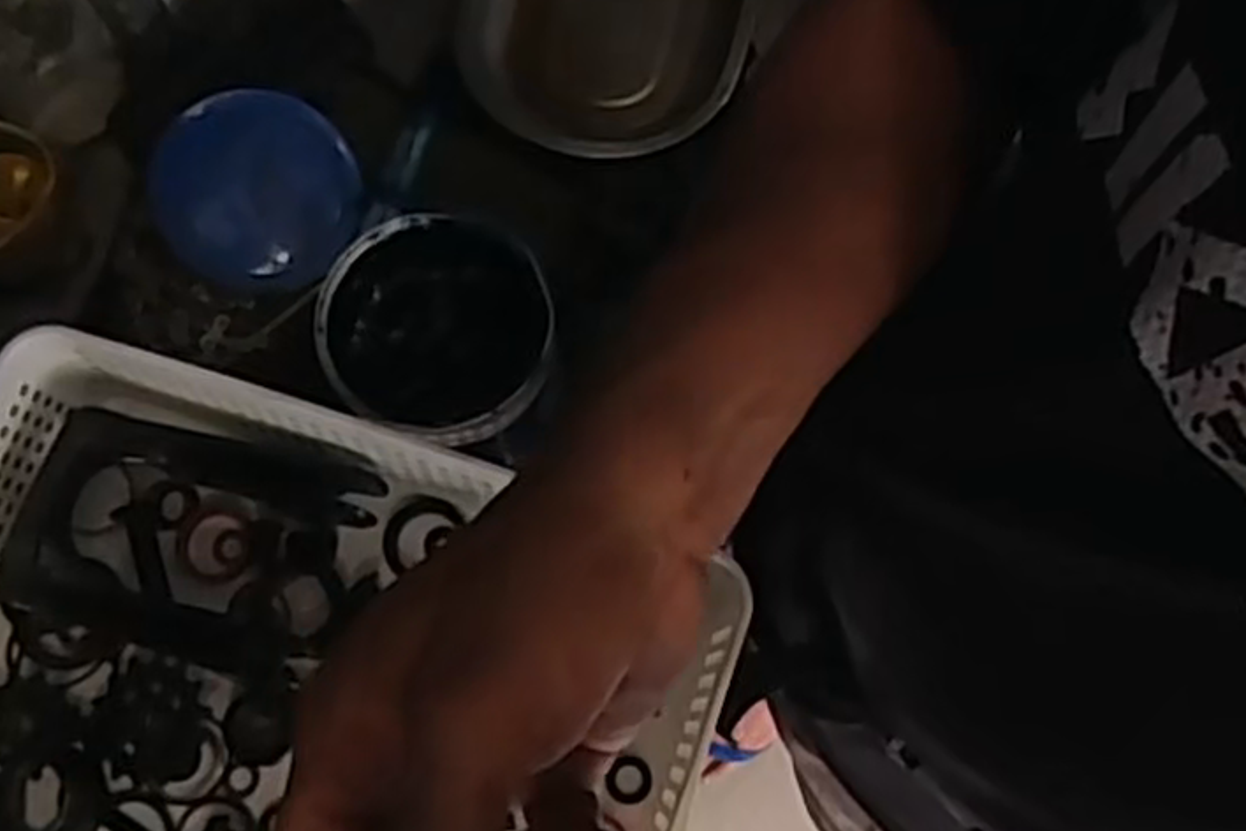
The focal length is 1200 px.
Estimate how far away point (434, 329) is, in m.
0.509
